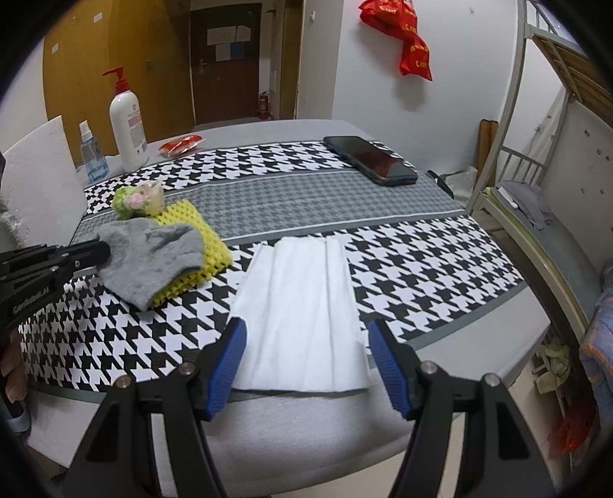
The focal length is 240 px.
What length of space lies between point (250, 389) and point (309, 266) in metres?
0.096

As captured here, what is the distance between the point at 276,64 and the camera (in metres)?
2.173

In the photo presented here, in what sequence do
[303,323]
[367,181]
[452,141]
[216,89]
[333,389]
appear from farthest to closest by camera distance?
1. [216,89]
2. [452,141]
3. [367,181]
4. [303,323]
5. [333,389]

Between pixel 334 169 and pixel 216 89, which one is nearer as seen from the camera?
pixel 334 169

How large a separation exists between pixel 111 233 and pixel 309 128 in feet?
1.365

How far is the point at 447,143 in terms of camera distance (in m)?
1.426

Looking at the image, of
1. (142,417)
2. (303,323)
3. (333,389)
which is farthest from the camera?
(303,323)

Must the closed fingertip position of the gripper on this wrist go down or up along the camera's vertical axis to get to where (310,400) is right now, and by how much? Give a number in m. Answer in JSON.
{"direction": "down", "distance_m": 0.042}

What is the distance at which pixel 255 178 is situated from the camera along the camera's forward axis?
27.5cm

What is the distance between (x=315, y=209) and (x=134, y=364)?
211 mm

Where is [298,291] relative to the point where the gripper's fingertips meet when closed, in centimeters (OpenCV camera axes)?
(-0.7, -1.6, 2.8)

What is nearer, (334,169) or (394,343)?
(394,343)

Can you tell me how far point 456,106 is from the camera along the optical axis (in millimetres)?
1188

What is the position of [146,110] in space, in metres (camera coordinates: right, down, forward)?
(-1.242, -1.163, 1.205)

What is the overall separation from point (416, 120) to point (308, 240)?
1585mm

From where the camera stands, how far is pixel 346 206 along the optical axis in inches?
9.58

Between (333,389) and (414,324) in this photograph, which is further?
(414,324)

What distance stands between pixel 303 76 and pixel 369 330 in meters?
1.984

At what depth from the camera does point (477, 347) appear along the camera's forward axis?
0.137 metres

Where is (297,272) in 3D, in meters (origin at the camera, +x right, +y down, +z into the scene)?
(-0.007, 0.009, 0.169)

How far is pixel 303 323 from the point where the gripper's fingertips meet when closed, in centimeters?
1.2

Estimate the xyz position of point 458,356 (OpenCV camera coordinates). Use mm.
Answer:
(109, 69, 133)

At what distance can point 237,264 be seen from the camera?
18.1 cm

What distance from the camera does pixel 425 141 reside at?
1390mm

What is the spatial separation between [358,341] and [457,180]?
191.9 centimetres

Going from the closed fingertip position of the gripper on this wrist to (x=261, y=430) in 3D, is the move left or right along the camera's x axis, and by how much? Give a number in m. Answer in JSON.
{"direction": "left", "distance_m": 0.026}

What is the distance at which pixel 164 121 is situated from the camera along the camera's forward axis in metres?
1.662
